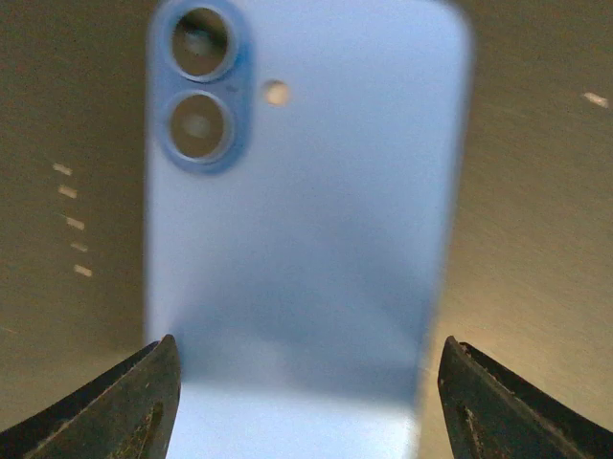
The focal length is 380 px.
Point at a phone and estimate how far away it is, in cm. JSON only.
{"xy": [305, 120], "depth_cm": 9.0}
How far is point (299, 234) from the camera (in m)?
0.093
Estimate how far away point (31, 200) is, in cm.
9.6
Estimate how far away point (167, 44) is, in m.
0.087
